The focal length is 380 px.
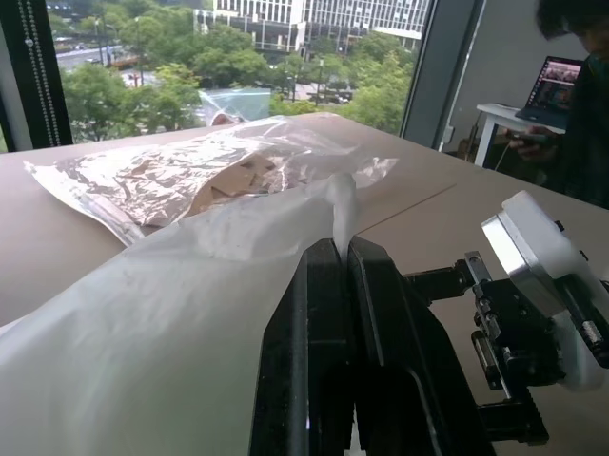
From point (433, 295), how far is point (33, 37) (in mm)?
755

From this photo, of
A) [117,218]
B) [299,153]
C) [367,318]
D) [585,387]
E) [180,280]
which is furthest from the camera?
[299,153]

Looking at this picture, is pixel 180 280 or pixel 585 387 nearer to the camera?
pixel 180 280

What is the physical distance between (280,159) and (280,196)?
36.5cm

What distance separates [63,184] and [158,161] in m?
0.101

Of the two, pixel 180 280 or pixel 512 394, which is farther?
pixel 512 394

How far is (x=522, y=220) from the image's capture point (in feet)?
0.488

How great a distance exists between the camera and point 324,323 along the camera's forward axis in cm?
6.3

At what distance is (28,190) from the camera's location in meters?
0.394

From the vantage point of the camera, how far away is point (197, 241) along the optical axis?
11.3 cm

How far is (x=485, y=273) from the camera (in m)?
0.195

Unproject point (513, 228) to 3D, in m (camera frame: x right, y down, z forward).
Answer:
(0.085, 0.000, 0.152)

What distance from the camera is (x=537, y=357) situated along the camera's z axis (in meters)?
0.152

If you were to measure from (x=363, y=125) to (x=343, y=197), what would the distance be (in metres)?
0.764

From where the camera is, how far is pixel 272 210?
113mm

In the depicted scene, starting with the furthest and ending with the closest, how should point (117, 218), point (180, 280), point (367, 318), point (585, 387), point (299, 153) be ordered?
point (299, 153) > point (117, 218) > point (585, 387) > point (180, 280) > point (367, 318)

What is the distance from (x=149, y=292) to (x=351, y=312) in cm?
6.2

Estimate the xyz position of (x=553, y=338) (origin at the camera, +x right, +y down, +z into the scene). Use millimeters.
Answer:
(103, 46, 155)

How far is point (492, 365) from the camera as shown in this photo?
0.165 metres

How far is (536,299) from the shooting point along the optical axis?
152 millimetres

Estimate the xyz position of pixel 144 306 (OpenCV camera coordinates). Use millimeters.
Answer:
(-43, 21, 101)

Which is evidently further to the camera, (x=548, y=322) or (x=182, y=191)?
(x=182, y=191)

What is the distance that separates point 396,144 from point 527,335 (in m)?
0.636
